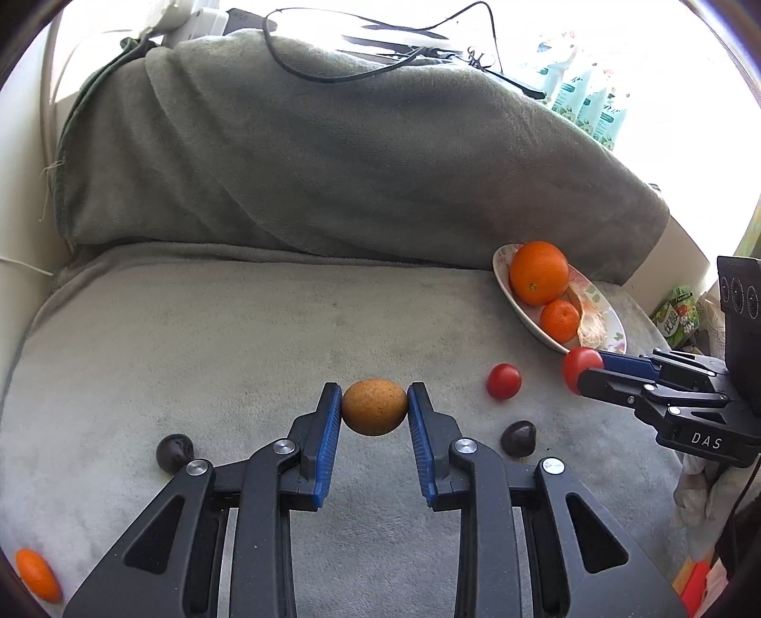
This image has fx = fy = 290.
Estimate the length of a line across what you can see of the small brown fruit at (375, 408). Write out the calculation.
Physical size ≈ 2.4 cm
Opposite edges: (375, 378), (375, 436)
Size in the image = 436 - 378 = 58 px
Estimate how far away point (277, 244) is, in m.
0.250
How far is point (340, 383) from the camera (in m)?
0.180
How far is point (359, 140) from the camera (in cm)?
17.9
